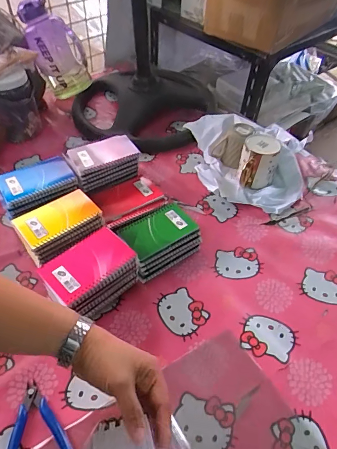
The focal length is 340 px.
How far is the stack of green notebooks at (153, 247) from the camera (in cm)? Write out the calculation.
Edge pixels: (136, 256), (197, 224)
Physical size ≈ 13.0 cm
Size in the image = √((197 - 136)² + (256 - 224)²) = 69 px
Distance = focal length × physical size / size in the image = 340 × 13.0 / 69 = 64.1 cm
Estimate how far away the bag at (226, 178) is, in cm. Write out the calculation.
Edge pixels: (195, 169), (300, 169)
Physical size ≈ 24.4 cm
Size in the image = 300 - 195 = 105 px
Distance = focal length × physical size / size in the image = 340 × 24.4 / 105 = 79.0 cm
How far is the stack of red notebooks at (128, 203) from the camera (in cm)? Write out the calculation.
Edge pixels: (103, 217), (159, 187)
Physical size ≈ 13.2 cm
Size in the image = √((159 - 103)² + (217 - 187)²) = 64 px
Distance = focal length × physical size / size in the image = 340 × 13.2 / 64 = 70.1 cm
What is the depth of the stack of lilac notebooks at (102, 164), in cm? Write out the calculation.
Edge pixels: (74, 172), (139, 151)
Physical size ≈ 14.6 cm
Size in the image = √((139 - 74)² + (172 - 151)²) = 68 px
Distance = focal length × physical size / size in the image = 340 × 14.6 / 68 = 73.0 cm
